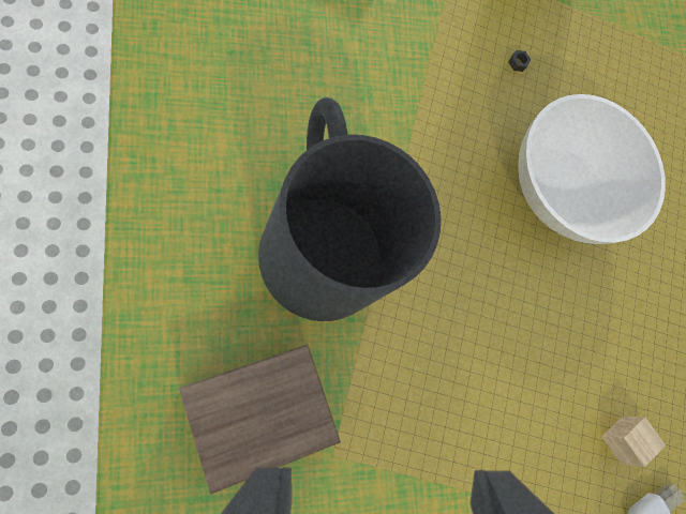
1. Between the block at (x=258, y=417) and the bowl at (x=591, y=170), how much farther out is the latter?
Around 122 mm.
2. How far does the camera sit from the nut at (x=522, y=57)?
Around 435 mm.
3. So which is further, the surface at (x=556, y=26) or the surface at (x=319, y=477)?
The surface at (x=556, y=26).
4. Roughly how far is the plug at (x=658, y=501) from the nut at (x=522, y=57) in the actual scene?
Around 310 mm.
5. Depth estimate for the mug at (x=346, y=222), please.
Around 370 mm.
